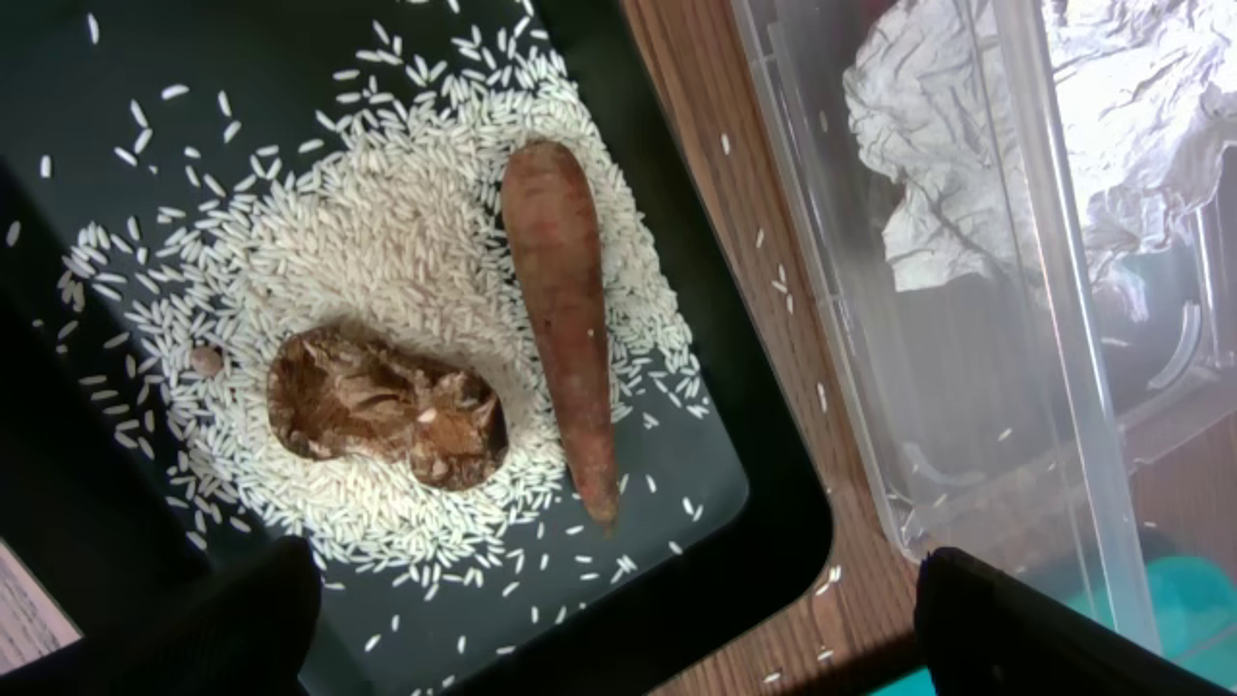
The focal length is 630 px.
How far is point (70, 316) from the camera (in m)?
0.171
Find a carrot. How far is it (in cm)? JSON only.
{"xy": [547, 200], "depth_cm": 17.3}
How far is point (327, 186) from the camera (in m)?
0.180
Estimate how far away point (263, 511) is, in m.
0.191
